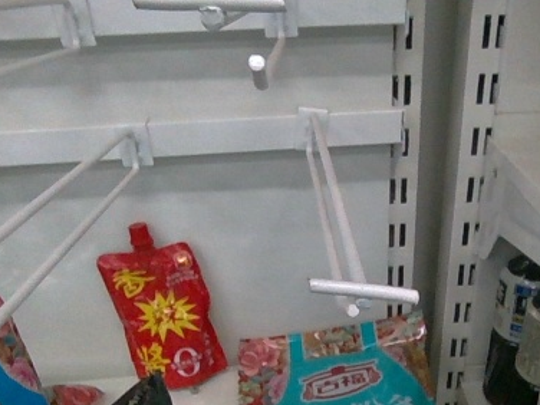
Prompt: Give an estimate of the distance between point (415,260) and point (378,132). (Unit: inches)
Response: 7.3 in

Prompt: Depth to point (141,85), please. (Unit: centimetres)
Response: 50.6 cm

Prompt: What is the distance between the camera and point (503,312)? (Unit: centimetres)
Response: 55.2 cm

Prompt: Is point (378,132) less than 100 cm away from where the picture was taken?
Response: yes

